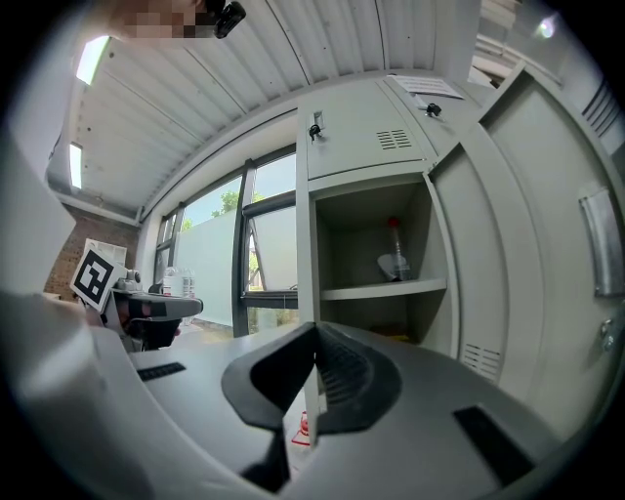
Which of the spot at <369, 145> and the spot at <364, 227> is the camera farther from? spot at <364, 227>
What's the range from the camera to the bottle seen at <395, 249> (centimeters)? 50
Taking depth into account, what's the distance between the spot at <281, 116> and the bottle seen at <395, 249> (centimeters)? 150
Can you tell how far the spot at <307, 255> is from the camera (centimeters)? 28
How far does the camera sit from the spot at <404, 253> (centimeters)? 48
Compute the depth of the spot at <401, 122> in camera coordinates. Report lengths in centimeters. 26
